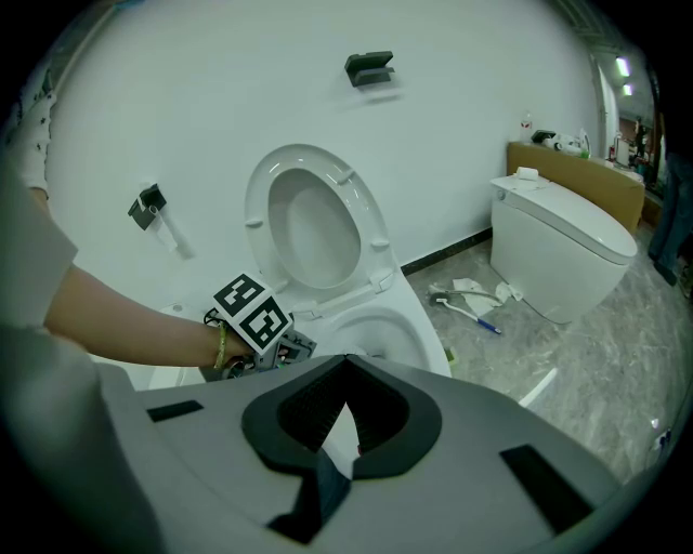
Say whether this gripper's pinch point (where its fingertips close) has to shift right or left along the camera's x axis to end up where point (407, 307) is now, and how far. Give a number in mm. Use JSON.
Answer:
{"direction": "right", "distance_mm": 175}

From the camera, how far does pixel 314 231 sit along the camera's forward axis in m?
0.444

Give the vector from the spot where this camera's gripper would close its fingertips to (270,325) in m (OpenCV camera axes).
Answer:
(-0.086, 0.008, 0.085)

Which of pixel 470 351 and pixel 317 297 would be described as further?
pixel 470 351

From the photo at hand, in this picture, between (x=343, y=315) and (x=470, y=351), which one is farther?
(x=470, y=351)

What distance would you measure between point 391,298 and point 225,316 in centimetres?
40.3

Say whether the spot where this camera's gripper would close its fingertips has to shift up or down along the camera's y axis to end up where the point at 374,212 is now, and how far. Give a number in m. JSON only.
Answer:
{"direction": "up", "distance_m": 0.213}

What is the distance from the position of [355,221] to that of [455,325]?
26.75 inches

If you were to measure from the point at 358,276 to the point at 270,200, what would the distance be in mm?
304

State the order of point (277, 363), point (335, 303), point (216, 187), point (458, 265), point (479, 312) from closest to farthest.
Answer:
1. point (277, 363)
2. point (335, 303)
3. point (216, 187)
4. point (479, 312)
5. point (458, 265)

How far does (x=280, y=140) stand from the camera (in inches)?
19.89

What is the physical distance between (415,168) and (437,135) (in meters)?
0.206

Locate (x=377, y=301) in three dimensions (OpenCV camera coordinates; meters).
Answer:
(0.096, 0.072, 0.466)

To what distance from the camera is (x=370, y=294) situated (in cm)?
46.5

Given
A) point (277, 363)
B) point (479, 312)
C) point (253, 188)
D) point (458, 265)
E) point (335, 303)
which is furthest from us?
point (458, 265)

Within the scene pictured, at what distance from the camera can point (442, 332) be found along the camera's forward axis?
67.3 centimetres

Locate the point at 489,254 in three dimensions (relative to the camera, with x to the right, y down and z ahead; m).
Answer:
(0.955, -0.144, 0.859)

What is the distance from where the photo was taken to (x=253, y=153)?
0.510 m

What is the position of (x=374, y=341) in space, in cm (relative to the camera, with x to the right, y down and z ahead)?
(10.6, 23.1, 55.5)

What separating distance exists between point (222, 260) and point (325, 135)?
0.766 metres

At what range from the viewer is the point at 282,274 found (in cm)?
42.7

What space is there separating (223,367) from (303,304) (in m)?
0.305

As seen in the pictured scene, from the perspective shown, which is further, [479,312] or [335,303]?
[479,312]

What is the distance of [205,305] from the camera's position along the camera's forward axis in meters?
0.876

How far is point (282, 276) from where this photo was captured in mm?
430

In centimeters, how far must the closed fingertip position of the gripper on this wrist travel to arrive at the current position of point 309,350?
23.0

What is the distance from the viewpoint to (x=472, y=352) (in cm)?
55.3
